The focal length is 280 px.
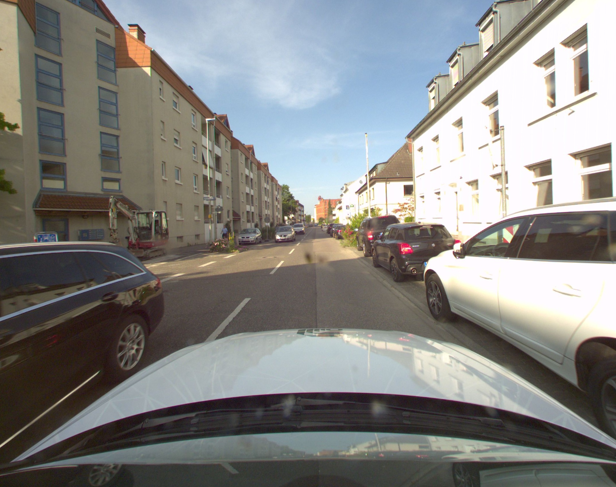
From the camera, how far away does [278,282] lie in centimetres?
747

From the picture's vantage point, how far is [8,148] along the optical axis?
12.8m

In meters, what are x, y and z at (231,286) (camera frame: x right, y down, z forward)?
(-1.91, 1.05, 7.15)

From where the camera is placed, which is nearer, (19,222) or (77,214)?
(19,222)

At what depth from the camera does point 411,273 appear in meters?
6.80

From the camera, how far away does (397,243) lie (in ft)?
22.5

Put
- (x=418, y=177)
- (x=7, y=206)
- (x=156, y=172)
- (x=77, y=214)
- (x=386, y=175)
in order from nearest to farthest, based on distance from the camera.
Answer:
1. (x=7, y=206)
2. (x=77, y=214)
3. (x=156, y=172)
4. (x=418, y=177)
5. (x=386, y=175)

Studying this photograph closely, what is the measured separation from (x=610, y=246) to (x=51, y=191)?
21.2 meters

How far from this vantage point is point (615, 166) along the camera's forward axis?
639cm

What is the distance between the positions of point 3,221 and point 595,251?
19212 mm

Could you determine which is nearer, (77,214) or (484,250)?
(484,250)

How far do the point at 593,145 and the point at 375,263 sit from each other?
6.56 metres

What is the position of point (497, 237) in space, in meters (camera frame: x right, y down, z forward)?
(2.02, -0.06, 2.92)

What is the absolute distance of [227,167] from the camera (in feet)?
110

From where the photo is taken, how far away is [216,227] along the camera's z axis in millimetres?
29321

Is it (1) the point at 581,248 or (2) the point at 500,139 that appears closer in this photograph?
(1) the point at 581,248

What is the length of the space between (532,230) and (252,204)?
4659cm

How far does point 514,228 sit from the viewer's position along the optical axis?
2695mm

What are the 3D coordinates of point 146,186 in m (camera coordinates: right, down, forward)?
(-10.44, -3.68, 18.20)

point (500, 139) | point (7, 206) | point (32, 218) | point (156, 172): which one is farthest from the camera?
point (156, 172)

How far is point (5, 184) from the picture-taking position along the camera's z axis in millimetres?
12075

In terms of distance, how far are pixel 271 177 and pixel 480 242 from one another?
6892cm

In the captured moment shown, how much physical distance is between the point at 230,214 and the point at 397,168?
2198 cm
